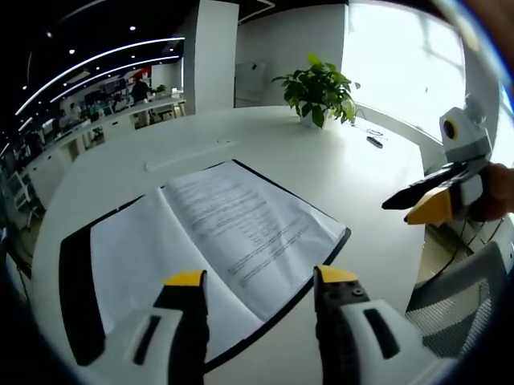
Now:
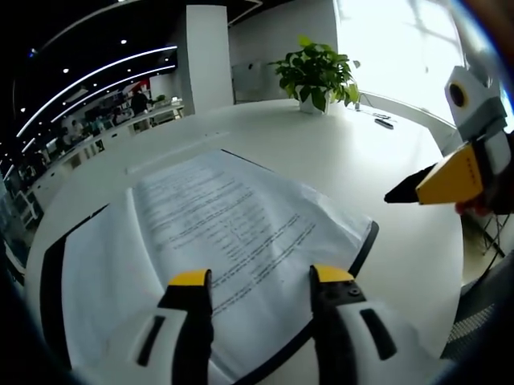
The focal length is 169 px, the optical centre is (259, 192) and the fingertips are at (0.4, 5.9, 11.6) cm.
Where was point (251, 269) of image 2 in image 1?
[269, 251]
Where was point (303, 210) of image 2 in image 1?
[301, 216]
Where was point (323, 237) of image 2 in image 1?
[313, 233]
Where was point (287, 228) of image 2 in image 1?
[290, 227]
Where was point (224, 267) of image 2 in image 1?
[250, 249]
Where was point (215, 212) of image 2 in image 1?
[240, 212]
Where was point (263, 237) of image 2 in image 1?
[275, 232]
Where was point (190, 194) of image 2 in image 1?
[219, 198]
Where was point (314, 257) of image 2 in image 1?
[307, 245]
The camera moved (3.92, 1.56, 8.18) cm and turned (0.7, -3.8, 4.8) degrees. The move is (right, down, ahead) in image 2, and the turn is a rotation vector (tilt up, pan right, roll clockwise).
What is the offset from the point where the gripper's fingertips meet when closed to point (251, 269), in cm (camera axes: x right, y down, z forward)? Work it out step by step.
In image 1: (269, 251)
Lens distortion: too large to triangulate
Depth: about 12.1 cm
Right of the camera: about -0.6 cm
Down from the camera: about 6.0 cm
From the fingertips = (right, down, depth) - fingertips = (-0.6, 6.0, 12.1) - (0.4, 5.9, 11.6) = (-1.0, 0.1, 0.5) cm
Between the fingers? maybe
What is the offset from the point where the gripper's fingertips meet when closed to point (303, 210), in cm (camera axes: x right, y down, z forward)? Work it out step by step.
In image 1: (301, 216)
Lens distortion: small
Corrected for the turn = (301, 216) rotated by (-0.7, 3.8, -4.8) degrees = (315, 214)
Parallax in x = 315 - 303 = 12 px
Pixels from centre = 315 - 259 = 56 px
Depth = (focal length * move right - pixels from centre * move ahead) / parallax = (169 * 3.92 - 56 * 8.18) / 12 = (662.48 - 458.08) / 12 = 204.4 / 12 = 17.0 cm
Right of the camera: about 4.6 cm
Down from the camera: about 1.9 cm
From the fingertips = (right, down, depth) - fingertips = (4.6, 1.9, 17.0) - (0.4, 5.9, 11.6) = (4.2, -4.0, 5.4) cm
Between the fingers? no
